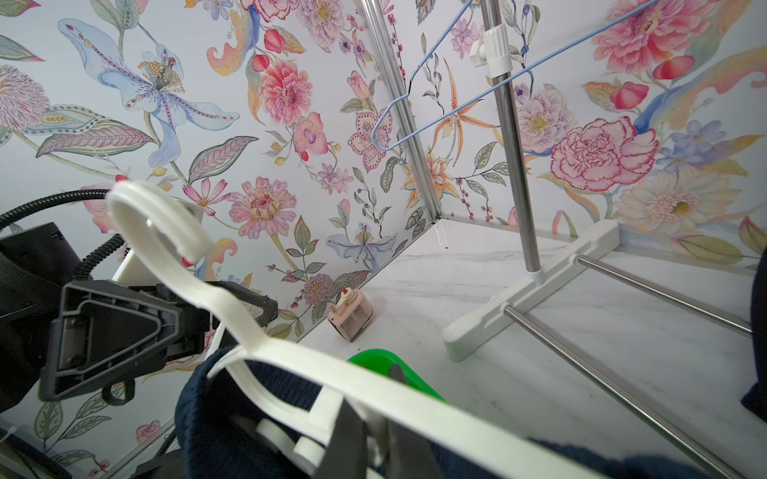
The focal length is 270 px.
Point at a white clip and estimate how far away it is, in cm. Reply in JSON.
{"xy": [491, 52], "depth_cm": 32.7}
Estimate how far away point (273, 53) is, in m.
0.590
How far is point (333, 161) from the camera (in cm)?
71.0
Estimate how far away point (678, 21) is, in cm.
34.7
